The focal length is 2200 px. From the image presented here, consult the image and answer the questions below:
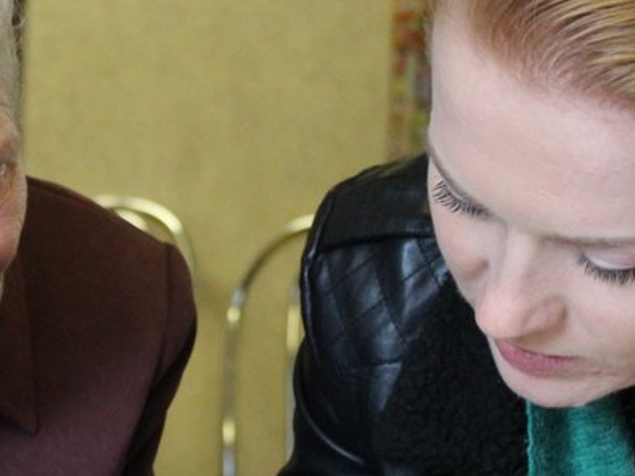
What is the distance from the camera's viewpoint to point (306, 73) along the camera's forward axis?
5.28 metres

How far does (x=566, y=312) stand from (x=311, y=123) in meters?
3.62

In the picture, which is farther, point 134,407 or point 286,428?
point 286,428

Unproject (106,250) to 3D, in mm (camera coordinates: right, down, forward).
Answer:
(-213, 12, 2223)

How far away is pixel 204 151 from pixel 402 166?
323cm

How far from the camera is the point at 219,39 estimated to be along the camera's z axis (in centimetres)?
534

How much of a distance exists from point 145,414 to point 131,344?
0.25 ft

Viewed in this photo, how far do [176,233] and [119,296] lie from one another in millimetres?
2890

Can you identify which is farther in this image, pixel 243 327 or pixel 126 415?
pixel 243 327

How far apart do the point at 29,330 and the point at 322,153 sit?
3184 mm

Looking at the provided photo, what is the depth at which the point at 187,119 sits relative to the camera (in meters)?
5.38

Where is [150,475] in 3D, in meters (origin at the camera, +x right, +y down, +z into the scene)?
(-0.17, 0.24, 2.26)

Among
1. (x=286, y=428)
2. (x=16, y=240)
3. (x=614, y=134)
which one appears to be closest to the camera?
(x=614, y=134)

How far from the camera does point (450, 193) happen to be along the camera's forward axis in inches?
67.6

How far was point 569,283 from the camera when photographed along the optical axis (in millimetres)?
1672

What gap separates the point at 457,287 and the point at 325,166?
129 inches

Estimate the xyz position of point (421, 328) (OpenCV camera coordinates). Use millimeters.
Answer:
(96, 84, 2067)

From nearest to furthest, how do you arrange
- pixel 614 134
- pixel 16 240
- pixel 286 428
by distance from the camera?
1. pixel 614 134
2. pixel 16 240
3. pixel 286 428

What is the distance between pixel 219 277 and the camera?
212 inches

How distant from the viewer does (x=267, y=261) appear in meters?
5.15

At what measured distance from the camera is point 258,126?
533cm

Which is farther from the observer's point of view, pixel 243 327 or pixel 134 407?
pixel 243 327

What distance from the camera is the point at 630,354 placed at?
1725 millimetres
